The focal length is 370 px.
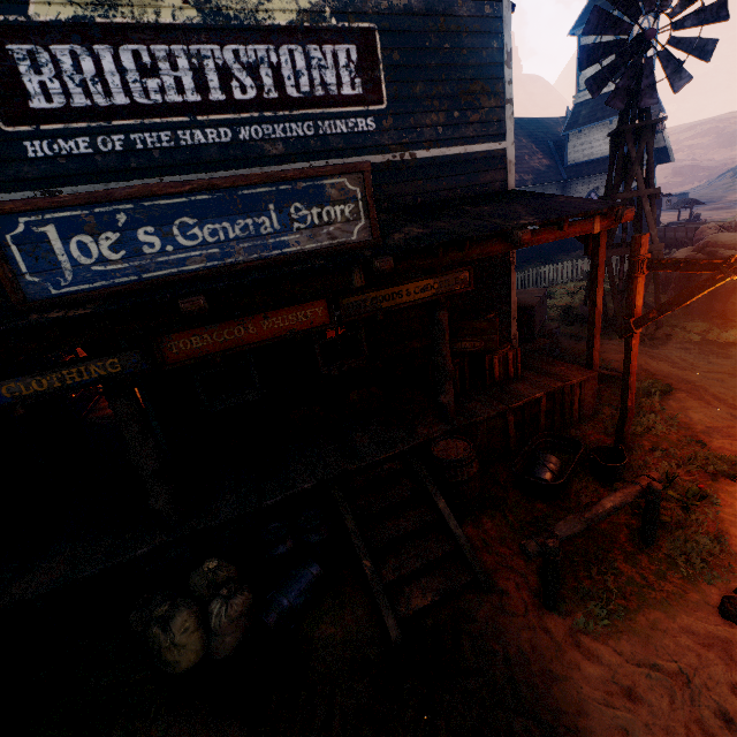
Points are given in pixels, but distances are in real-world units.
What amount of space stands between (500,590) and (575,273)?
17.8m

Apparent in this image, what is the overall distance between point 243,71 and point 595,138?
27870 millimetres

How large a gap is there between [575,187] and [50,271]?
31337mm

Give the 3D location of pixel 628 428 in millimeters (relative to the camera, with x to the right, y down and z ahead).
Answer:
(4055, 944, 5754)

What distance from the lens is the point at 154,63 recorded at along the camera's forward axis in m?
4.64

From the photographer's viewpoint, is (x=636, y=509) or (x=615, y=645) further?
(x=636, y=509)

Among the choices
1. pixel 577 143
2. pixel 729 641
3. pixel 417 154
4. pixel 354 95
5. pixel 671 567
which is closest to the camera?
pixel 729 641

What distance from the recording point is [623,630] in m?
3.62

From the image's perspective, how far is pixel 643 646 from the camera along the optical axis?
3471 millimetres

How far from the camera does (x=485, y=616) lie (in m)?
3.95

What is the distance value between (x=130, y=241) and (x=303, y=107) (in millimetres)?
3558

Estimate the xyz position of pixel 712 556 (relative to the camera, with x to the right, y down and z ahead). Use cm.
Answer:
(383, 210, 410)

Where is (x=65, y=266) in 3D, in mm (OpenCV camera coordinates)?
(-2697, -906, 3275)

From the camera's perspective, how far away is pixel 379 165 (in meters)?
6.06

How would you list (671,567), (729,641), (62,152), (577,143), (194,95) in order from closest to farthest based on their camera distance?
(729,641), (671,567), (62,152), (194,95), (577,143)

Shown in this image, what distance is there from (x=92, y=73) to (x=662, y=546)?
8.85 m

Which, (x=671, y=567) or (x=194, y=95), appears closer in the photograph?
(x=671, y=567)

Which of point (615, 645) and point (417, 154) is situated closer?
point (615, 645)

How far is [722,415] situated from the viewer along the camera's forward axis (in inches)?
256

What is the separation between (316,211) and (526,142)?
30.6 meters

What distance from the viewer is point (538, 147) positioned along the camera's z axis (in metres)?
27.5

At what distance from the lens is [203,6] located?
468cm

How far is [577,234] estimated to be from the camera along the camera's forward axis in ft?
17.7
